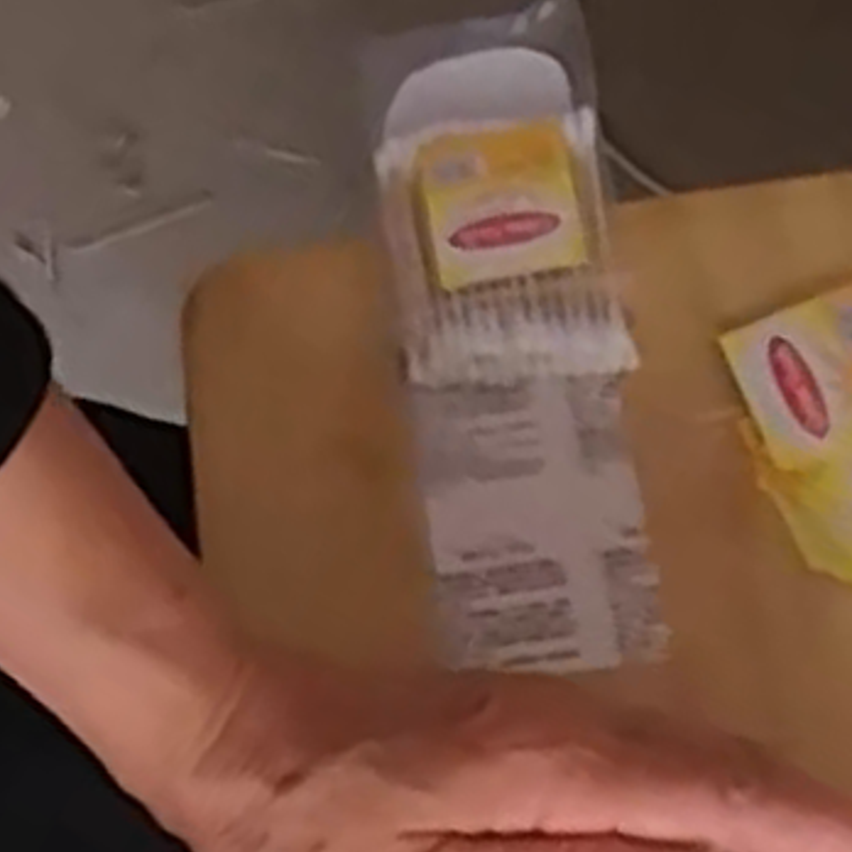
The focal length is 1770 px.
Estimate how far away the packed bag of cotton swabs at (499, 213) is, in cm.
48.3
